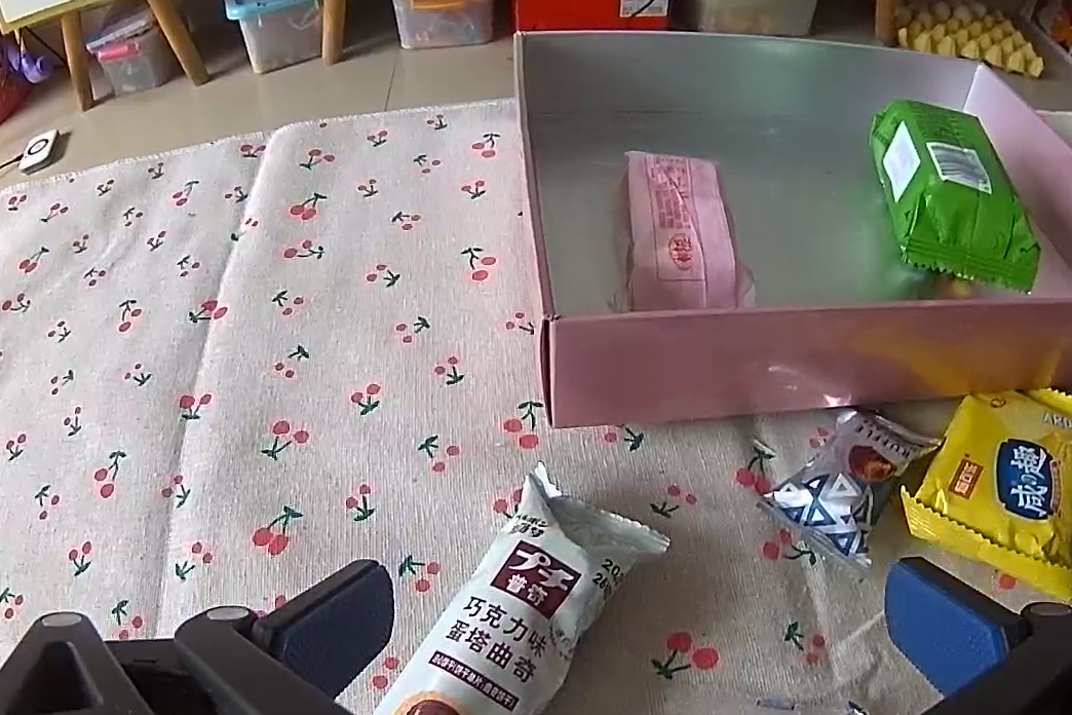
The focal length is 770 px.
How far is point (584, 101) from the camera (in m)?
0.344
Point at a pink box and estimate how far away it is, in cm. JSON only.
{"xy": [785, 113], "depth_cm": 36.8}
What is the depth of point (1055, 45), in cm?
123.6
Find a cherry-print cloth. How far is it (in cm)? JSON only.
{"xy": [185, 381], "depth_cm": 24.3}
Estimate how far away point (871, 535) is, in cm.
22.4
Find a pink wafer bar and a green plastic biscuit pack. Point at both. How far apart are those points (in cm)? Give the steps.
Pink wafer bar: at (682, 265), depth ≈ 25.1 cm
Green plastic biscuit pack: at (955, 210), depth ≈ 26.9 cm
Offset in the image plane ≈ 11.0 cm
Depth offset = 26.9 - 25.1 = 1.8 cm
Distance = √(offset in the image plane² + depth offset²) = √(11.0² + 1.8²) = 11.1 cm
